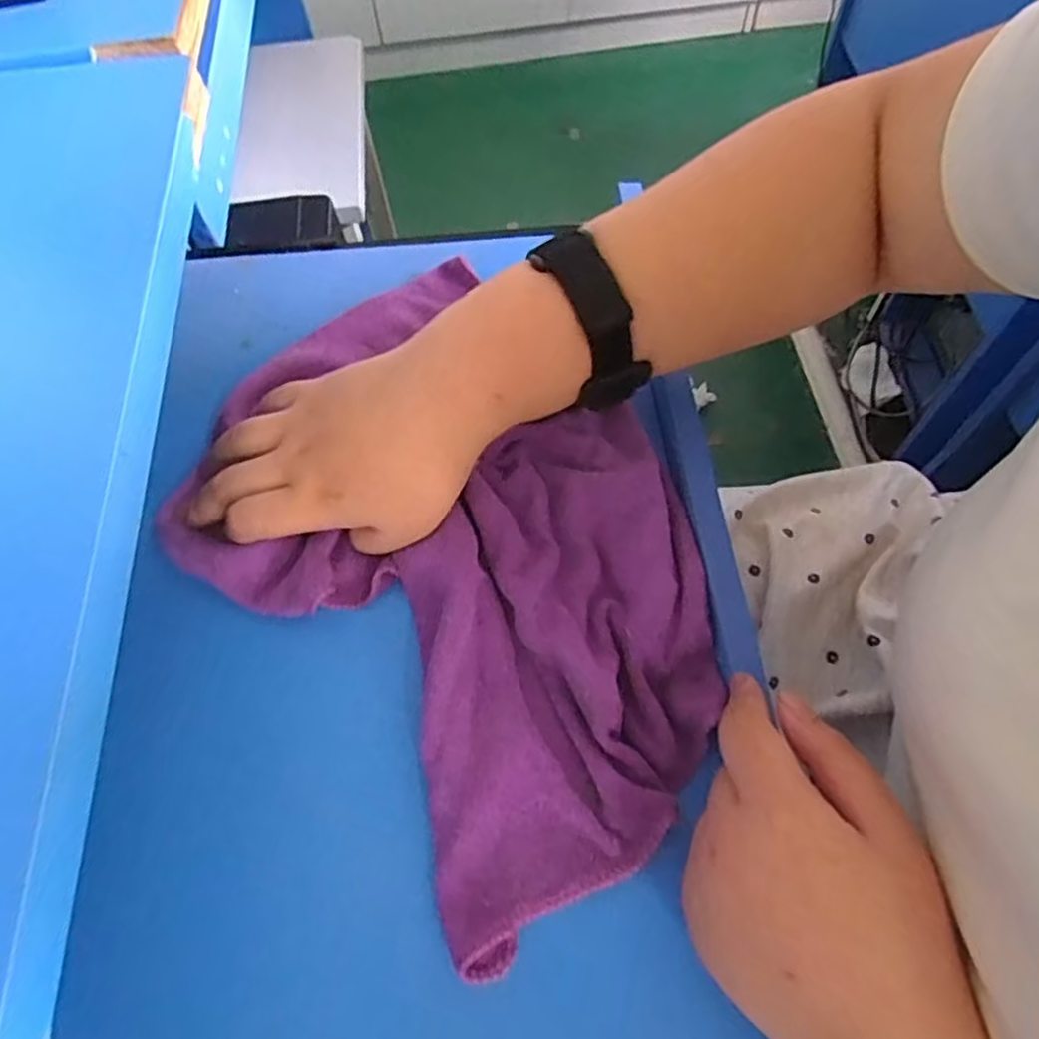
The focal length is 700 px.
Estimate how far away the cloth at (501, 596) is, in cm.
34.6
